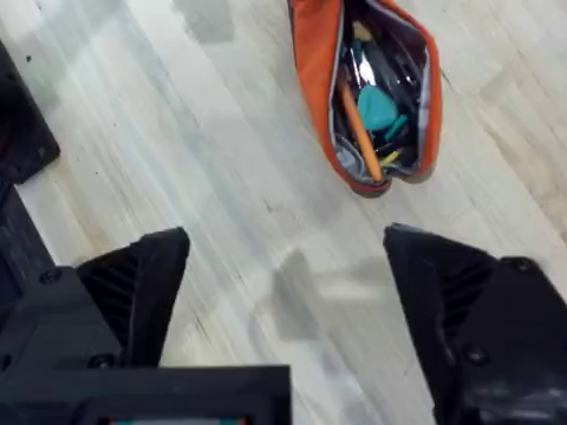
From where this photo was taken, how far away is the orange pen seen at (358, 136)? 14.6 in.
From where this photo was taken, how far away is the bag seen at (317, 83)? 14.1 in.
From where this photo was taken, how far away is the point at (118, 53)? 18.7 in.
From where this photo was taken, how far away is the point at (334, 257)? 16.6 in.
From where this photo was taken, how far away is the point at (523, 39)? 15.6 in.
From where this photo was taken, how far away is the point at (535, 64)? 15.5 in.
i need the depth for the point at (239, 57) 17.6 in.
